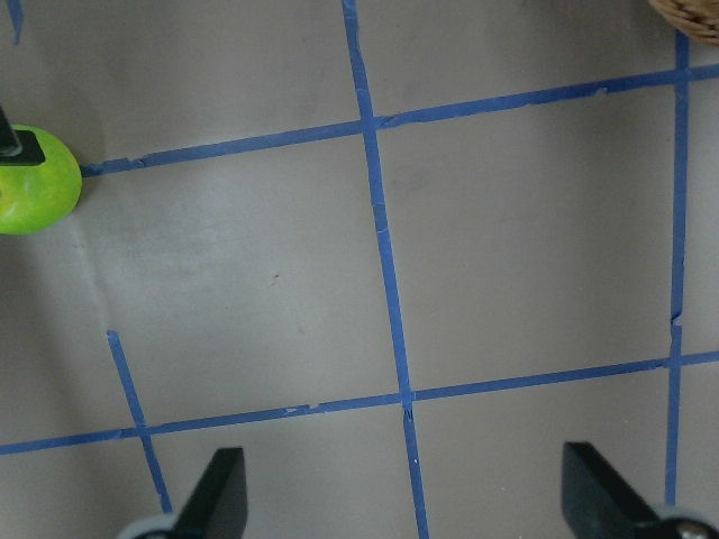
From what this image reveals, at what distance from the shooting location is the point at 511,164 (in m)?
0.405

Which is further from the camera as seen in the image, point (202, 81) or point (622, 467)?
point (622, 467)

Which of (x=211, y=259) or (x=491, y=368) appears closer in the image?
(x=211, y=259)

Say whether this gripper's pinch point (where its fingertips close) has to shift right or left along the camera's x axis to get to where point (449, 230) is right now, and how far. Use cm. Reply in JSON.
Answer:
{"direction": "right", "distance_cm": 6.0}

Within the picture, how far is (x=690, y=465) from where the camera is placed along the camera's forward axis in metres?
0.492

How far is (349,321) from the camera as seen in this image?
1.466 ft

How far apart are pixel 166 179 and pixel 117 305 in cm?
12.1

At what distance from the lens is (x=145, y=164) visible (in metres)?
0.407

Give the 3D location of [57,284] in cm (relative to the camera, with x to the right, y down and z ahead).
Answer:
(-25.6, 1.1, 43.9)

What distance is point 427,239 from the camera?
1.391 ft

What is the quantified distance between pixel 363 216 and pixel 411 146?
0.216 ft

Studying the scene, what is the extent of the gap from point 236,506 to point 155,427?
38.6cm

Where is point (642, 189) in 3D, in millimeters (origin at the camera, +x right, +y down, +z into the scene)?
(222, -65, 411)

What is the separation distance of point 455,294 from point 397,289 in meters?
0.049

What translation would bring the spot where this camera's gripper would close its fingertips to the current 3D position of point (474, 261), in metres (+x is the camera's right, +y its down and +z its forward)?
(0.081, -0.066, 0.269)

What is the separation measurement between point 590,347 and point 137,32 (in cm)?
44.1

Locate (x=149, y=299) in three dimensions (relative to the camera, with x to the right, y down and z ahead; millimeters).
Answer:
(-179, 24, 442)

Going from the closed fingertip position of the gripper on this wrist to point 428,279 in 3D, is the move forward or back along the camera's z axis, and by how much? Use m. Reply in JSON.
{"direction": "forward", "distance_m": 0.274}

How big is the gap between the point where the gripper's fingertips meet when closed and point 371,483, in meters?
0.370

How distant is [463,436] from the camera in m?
0.483

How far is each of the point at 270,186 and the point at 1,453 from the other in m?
0.367

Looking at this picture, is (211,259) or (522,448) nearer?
(211,259)

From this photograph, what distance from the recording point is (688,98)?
389mm

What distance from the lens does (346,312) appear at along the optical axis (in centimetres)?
44.4

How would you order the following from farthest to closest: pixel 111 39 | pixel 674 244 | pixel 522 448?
1. pixel 522 448
2. pixel 674 244
3. pixel 111 39

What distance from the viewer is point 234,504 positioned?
0.135 m

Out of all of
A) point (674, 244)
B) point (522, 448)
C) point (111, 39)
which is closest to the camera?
point (111, 39)
